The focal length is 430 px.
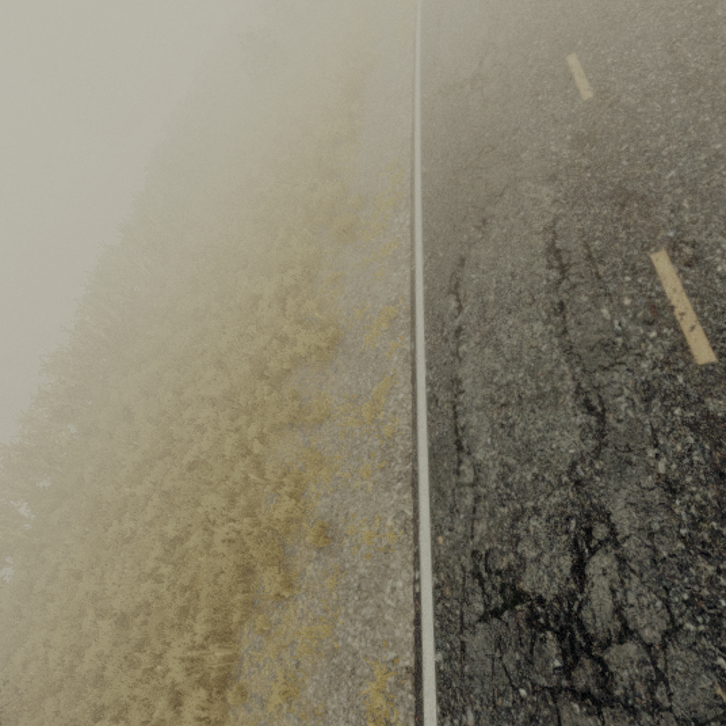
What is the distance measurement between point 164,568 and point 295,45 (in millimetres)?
26516

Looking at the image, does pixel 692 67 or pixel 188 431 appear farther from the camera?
pixel 188 431

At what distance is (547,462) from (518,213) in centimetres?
456

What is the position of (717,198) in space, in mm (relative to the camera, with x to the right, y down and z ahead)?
(4573, -2108, 5487)

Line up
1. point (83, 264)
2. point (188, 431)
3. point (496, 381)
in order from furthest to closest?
point (83, 264), point (188, 431), point (496, 381)

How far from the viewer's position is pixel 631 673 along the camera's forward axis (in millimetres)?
3686

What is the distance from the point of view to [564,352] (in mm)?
5691

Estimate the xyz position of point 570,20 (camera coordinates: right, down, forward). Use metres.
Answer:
(4.52, -7.36, 9.53)

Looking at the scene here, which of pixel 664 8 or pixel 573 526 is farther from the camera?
pixel 664 8

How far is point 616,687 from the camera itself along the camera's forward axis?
370 cm

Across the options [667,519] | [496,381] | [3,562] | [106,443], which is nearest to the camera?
[667,519]

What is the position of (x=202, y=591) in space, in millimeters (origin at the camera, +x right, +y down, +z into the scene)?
(-2797, 4020, 7550)

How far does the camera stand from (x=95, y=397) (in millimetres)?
15456

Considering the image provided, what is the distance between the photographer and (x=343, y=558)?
6.47m

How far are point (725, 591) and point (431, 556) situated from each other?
3027mm

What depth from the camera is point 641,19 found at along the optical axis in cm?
818

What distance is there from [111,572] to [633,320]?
11.6 meters

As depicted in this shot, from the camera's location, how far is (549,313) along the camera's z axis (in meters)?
6.15

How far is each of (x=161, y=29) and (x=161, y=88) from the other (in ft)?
42.2

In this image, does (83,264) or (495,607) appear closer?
(495,607)
